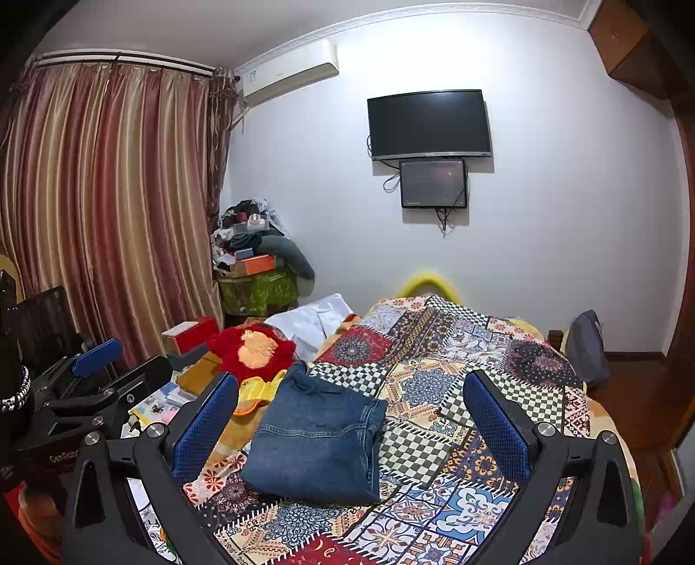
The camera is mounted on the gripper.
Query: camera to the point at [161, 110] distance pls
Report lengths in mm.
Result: About 1255 mm
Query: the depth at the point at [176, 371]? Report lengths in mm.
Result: About 1069 mm
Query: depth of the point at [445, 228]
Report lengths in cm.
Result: About 155.1 cm
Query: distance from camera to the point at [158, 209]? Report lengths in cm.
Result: About 143.8 cm
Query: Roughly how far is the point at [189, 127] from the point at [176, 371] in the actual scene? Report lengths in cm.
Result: About 184.6 cm
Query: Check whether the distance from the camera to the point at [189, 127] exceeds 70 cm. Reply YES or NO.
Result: YES
